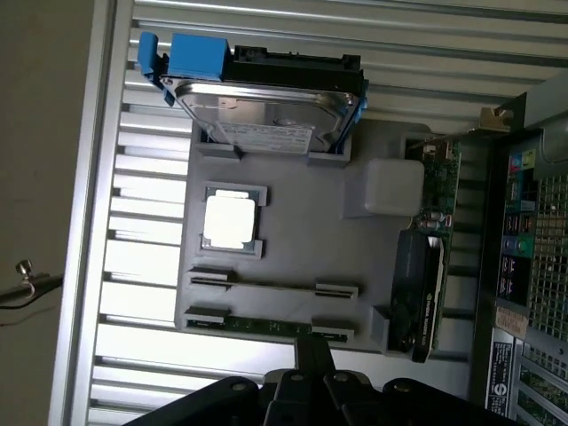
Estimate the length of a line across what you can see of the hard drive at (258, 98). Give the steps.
Actual size ≈ 11.0 cm
Endpoints: (155, 85), (361, 112)
Apparent size = √((361 - 155)² + (112 - 85)²) = 208 px
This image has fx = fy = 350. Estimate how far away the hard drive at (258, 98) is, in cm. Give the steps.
Depth = focal length · actual size / apparent size = 350 · 11.0 / 208 = 18.5 cm
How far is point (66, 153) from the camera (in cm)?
121.4
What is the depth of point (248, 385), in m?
0.101
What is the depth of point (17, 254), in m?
1.224
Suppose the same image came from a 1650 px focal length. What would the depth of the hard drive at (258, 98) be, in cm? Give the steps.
Depth = focal length · actual size / apparent size = 1650 · 11.0 / 208 = 87.3 cm
